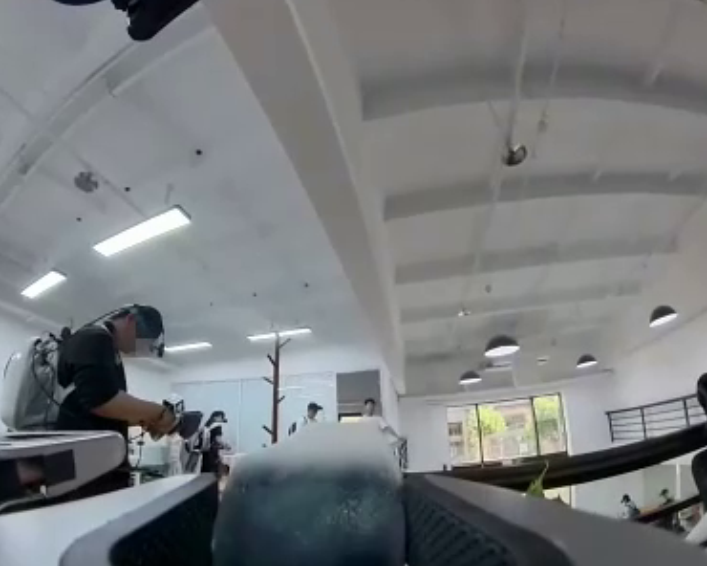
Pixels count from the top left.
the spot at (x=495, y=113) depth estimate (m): 2.65
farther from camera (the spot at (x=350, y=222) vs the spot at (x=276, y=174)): spot at (x=276, y=174)
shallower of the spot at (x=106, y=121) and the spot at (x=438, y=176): spot at (x=106, y=121)
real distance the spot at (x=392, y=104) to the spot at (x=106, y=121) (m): 2.62
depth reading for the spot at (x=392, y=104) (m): 2.42
